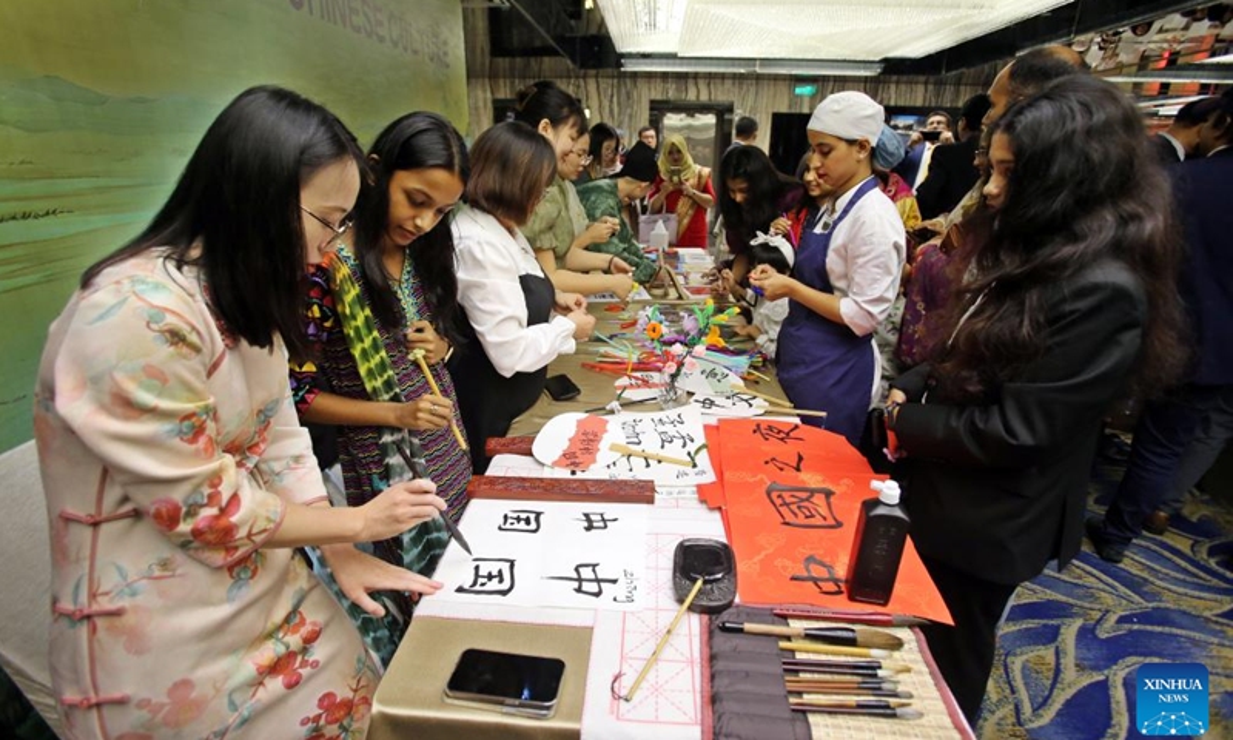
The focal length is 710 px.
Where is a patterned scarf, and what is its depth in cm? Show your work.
Position in the image: (390, 438)
Edges: (341, 250), (409, 617)
Size in pixels = √((409 - 341)² + (617 - 250)²) = 373 px
Actual size ≈ 70.3 cm
Distance from the camera = focal length · actual size / size in pixels = 710 · 70.3 / 373 = 133.8 cm
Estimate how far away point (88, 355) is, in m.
0.767
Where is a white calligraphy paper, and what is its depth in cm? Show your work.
Position in the image: (549, 555)
Edges: (441, 558), (643, 552)
Size in pixels = √((643 - 441)² + (558 - 552)²) = 202 px
Actual size ≈ 32.6 cm
Distance from the camera = focal length · actual size / size in pixels = 710 · 32.6 / 202 = 114.6 cm
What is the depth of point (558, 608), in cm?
104.4
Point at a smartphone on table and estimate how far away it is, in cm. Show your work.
Position in the image: (506, 682)
Edges: (450, 679), (560, 686)
Size in pixels = √((560 - 450)² + (686 - 679)²) = 110 px
Actual size ≈ 14.1 cm
Distance from the camera = focal length · actual size / size in pixels = 710 · 14.1 / 110 = 91.0 cm
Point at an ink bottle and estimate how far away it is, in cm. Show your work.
Position in the image: (877, 546)
Edges: (866, 603), (890, 481)
Size in pixels = √((890 - 866)² + (603 - 481)²) = 124 px
Actual size ≈ 17.7 cm
Distance from the camera = focal length · actual size / size in pixels = 710 · 17.7 / 124 = 101.3 cm
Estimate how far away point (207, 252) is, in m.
0.855
